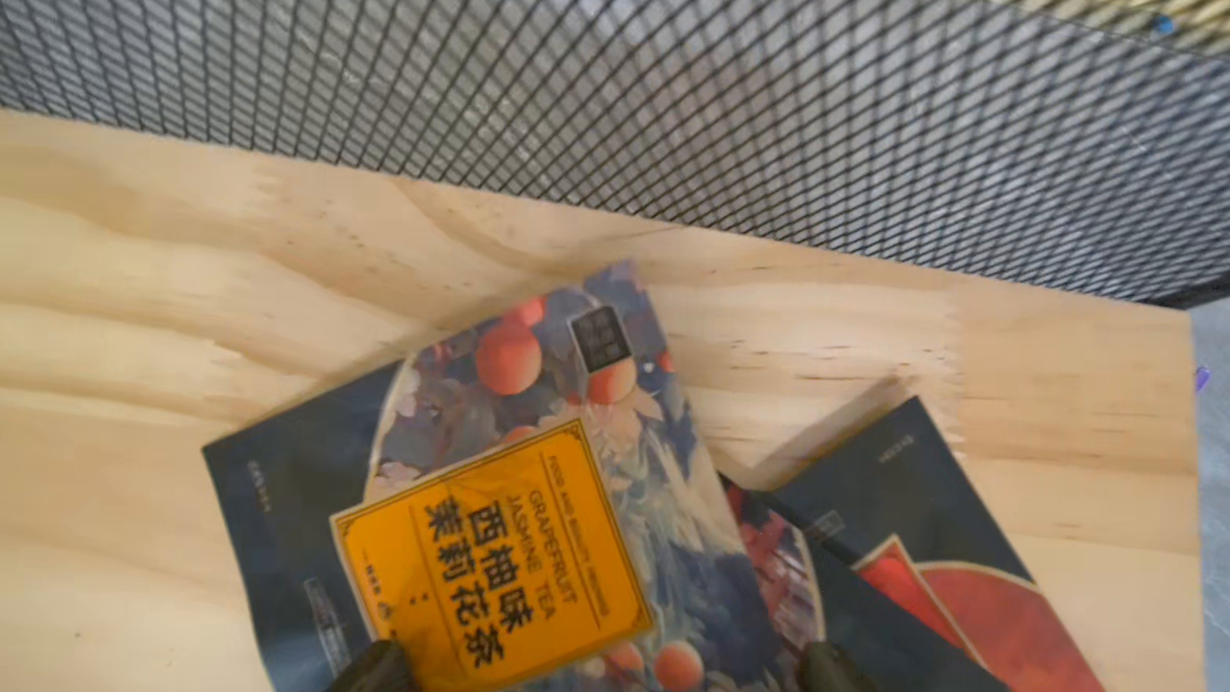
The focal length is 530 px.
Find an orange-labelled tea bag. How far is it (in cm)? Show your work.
Position in the image: (492, 547)
Endpoints: (268, 668), (722, 489)
Apparent size = sqrt((722 - 268)^2 + (668 - 489)^2) = 488 px
True size: about 8.9 cm
Depth = focal length * true size / apparent size = 530 * 8.9 / 488 = 9.7 cm
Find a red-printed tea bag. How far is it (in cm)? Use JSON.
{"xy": [968, 629], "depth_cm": 10.6}
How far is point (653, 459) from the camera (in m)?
0.101
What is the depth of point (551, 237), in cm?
12.1
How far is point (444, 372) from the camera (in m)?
0.106
